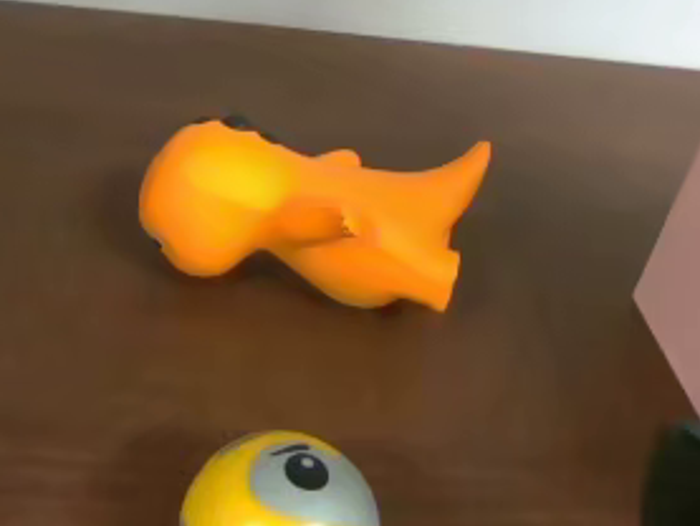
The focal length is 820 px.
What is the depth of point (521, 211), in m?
0.440
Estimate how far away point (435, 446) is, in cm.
30.3
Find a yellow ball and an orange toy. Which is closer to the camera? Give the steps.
Yellow ball: at (279, 509), depth: about 22.0 cm
Orange toy: at (352, 223), depth: about 32.1 cm
Depths: 22.0 < 32.1
Answer: yellow ball
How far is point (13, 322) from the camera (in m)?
0.337
